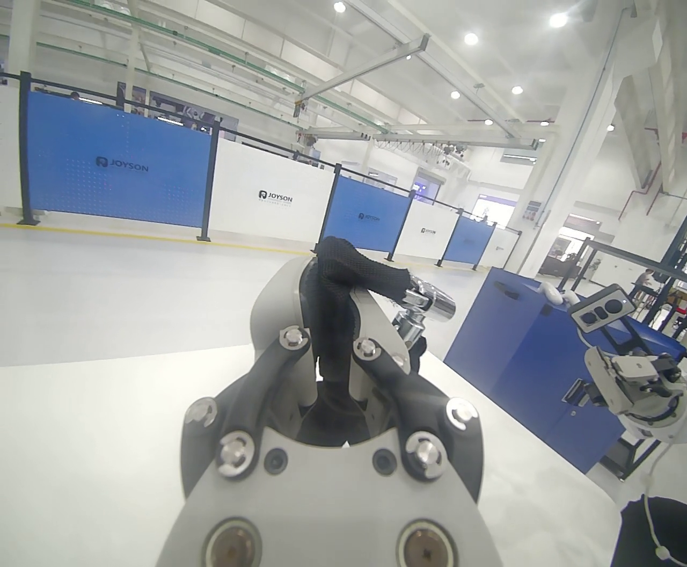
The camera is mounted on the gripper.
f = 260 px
### distance from the surface at (172, 14) to the lock @ (429, 304)?
They're about 612 cm apart.

### Kindly provide the distance between the surface at (193, 383) and the surface at (129, 335).
About 131 cm, straight-line.

### what depth is the lock @ (429, 304) at
Maybe 14 cm.

### what depth is the surface at (129, 335) at
I'd say 137 cm.

### Give the depth of the surface at (225, 282) relative to the camera.
Somewhere near 222 cm.

### From the camera, how far is the surface at (488, 93)?
About 398 cm.

